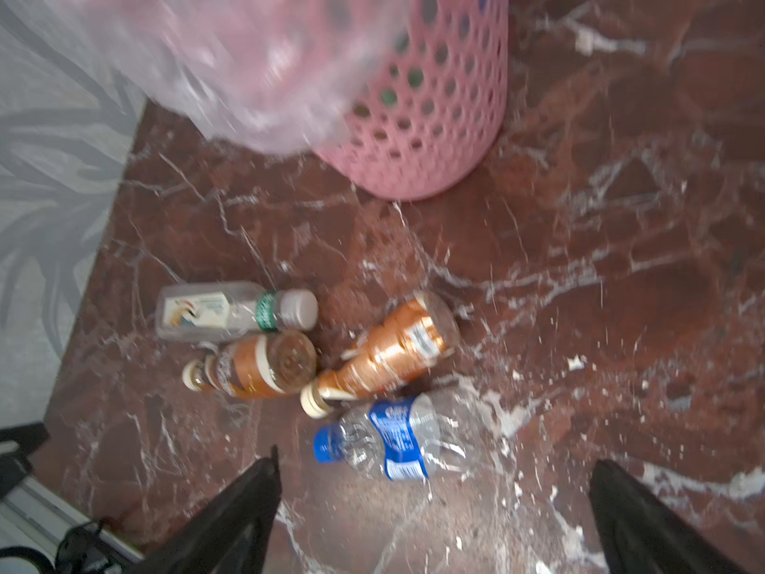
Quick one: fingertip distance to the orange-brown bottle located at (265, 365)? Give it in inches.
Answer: 9.7 inches
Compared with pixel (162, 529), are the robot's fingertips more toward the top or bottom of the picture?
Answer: top
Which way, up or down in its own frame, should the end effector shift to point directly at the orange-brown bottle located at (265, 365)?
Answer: down
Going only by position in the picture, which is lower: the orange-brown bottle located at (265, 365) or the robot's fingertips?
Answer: the robot's fingertips
